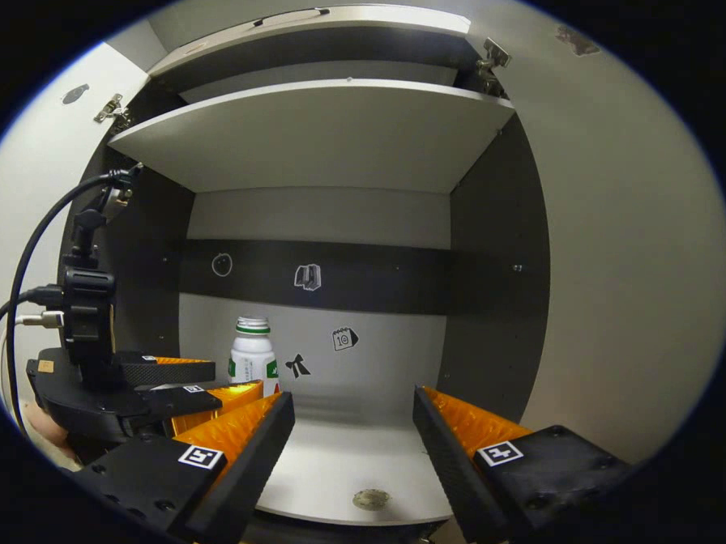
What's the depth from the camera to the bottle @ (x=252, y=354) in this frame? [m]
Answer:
0.240 metres
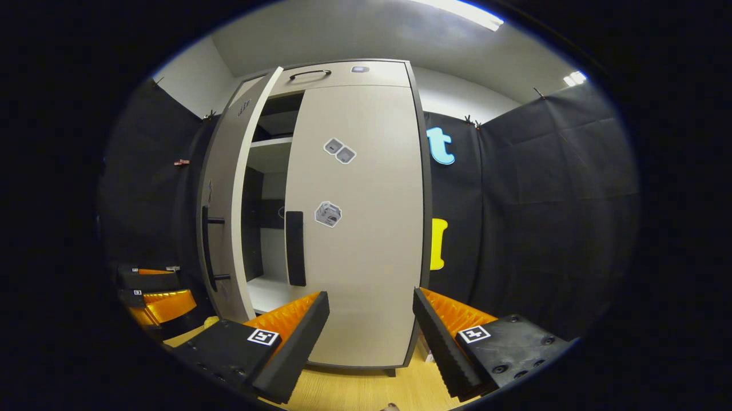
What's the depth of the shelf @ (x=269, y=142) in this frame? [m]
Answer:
0.358 metres
